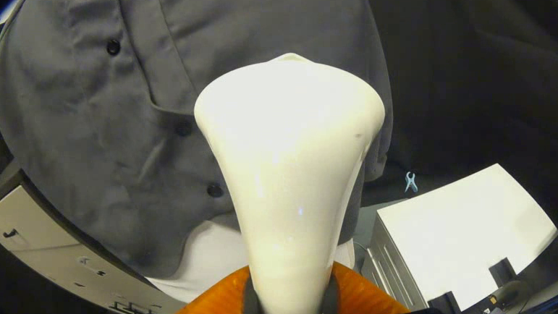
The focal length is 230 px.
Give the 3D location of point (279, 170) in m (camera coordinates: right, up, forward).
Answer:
(0.000, -0.007, 0.106)

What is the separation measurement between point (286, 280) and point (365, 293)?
0.039 meters

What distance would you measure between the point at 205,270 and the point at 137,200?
12.9 cm

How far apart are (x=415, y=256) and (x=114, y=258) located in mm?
695

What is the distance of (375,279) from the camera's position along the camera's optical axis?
0.675 m

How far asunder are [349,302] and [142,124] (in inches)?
8.59

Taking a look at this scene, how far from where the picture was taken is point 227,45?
17.9 centimetres

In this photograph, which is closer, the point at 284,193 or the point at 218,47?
the point at 284,193

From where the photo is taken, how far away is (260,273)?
10.4 centimetres

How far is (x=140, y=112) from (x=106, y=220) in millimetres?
149

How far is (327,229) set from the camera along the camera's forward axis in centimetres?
10.6

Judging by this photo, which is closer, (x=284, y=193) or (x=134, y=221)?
(x=284, y=193)

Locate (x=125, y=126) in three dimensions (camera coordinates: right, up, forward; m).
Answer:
(-0.148, 0.034, 0.186)

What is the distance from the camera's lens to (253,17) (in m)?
0.171

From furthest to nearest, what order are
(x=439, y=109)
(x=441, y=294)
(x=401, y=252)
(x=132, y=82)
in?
(x=439, y=109), (x=401, y=252), (x=441, y=294), (x=132, y=82)

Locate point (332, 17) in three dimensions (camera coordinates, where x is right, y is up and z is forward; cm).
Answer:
(4.8, 15.1, 17.5)

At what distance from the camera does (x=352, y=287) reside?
95mm

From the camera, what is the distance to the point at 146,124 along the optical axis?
7.34 inches

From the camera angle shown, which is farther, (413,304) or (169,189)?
(413,304)

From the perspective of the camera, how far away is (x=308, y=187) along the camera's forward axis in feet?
0.344

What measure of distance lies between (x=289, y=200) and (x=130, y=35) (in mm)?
217

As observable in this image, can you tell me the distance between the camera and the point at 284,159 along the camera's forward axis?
0.347ft

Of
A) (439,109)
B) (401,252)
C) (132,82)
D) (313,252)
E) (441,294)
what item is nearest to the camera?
(313,252)
